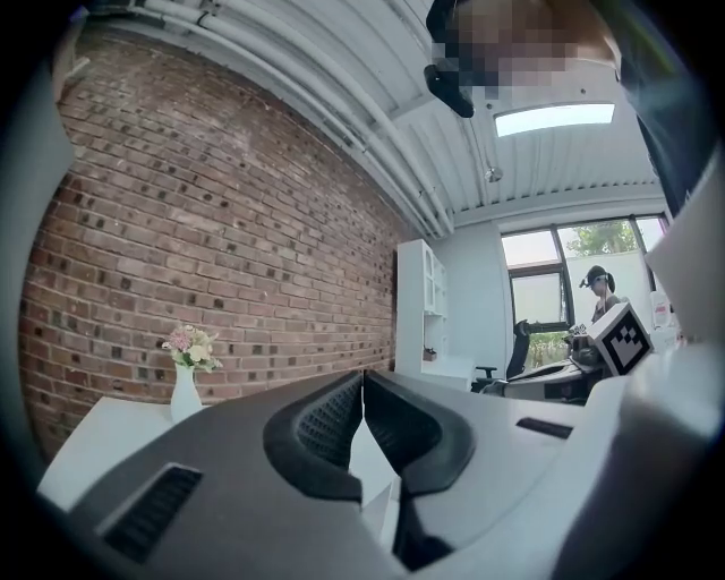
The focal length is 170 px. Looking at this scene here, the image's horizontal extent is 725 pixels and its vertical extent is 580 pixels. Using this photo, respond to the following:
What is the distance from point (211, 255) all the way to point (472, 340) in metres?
2.82

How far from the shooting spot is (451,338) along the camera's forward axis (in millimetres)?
2282

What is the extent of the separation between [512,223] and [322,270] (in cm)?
293.1

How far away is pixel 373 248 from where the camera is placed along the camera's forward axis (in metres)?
1.49

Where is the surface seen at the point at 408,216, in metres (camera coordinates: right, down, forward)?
(0.670, -0.995, 2.278)

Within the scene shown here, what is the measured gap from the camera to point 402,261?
5.443 ft

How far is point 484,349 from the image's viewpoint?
1988 millimetres

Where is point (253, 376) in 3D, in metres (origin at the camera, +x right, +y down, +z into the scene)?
(-0.483, 0.403, 0.645)

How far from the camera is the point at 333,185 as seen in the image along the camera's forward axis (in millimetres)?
1171

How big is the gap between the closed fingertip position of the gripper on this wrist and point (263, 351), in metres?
0.79

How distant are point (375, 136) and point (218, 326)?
168.8cm

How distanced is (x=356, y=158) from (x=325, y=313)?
1480 millimetres

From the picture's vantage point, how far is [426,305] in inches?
57.63

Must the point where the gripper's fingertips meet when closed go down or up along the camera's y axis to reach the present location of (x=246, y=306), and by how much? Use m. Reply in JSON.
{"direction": "down", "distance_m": 0.032}

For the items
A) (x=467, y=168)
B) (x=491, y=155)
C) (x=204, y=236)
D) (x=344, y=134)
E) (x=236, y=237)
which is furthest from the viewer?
(x=467, y=168)

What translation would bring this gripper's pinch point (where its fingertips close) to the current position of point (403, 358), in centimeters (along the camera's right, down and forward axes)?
(37.3, 58.3, 132.6)

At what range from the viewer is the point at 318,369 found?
92.7 cm

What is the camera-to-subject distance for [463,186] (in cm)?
200.8

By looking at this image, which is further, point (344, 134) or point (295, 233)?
point (344, 134)

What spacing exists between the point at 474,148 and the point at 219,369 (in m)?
2.79

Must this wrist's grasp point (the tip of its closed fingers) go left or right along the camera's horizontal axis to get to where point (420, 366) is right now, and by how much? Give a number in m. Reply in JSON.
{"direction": "right", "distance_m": 0.495}

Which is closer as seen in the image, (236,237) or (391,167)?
(236,237)

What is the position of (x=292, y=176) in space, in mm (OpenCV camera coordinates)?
(-415, -679, 900)

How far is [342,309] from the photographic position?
1.13 metres

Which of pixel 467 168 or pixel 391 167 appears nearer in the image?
pixel 391 167

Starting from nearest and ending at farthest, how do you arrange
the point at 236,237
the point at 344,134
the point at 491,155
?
the point at 236,237
the point at 344,134
the point at 491,155

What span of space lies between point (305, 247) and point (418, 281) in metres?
1.02
